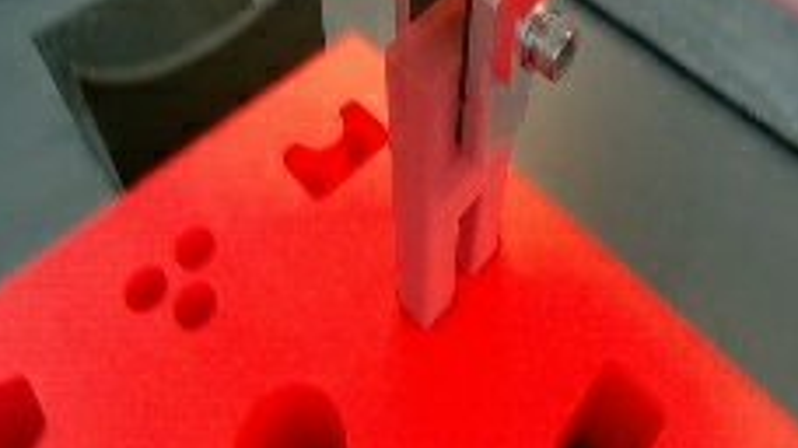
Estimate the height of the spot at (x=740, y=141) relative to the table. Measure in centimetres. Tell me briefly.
The spot at (x=740, y=141) is 0.0 cm above the table.
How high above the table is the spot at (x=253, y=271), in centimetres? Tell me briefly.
Measured up from the table, the spot at (x=253, y=271) is at 4.9 cm.
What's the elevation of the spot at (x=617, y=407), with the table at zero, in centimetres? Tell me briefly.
The spot at (x=617, y=407) is 3.6 cm above the table.
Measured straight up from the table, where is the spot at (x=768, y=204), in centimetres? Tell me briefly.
The spot at (x=768, y=204) is 0.0 cm above the table.
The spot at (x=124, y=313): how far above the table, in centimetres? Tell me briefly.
Measured up from the table, the spot at (x=124, y=313) is at 4.9 cm.
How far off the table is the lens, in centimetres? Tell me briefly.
The camera is 21.5 cm above the table.
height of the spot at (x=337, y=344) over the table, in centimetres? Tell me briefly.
Measured up from the table, the spot at (x=337, y=344) is at 5.0 cm.
